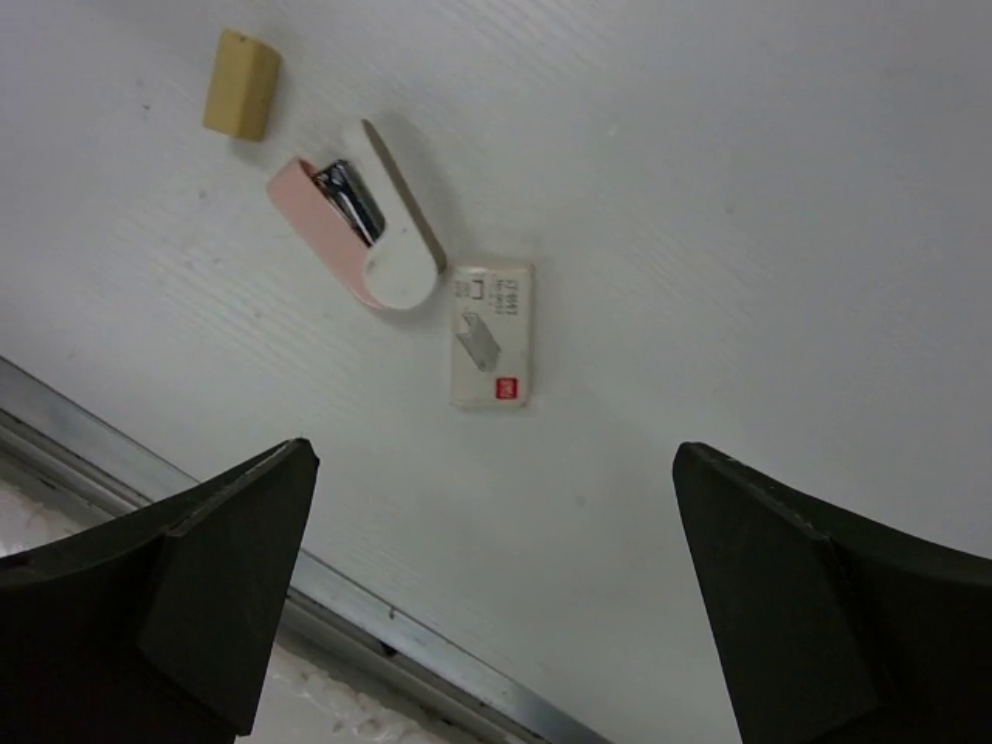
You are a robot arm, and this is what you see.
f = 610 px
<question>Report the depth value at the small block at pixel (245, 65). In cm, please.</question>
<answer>19.7</answer>
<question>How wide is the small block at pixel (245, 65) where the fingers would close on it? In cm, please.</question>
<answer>2.0</answer>
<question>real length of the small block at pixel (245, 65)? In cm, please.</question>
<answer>3.1</answer>
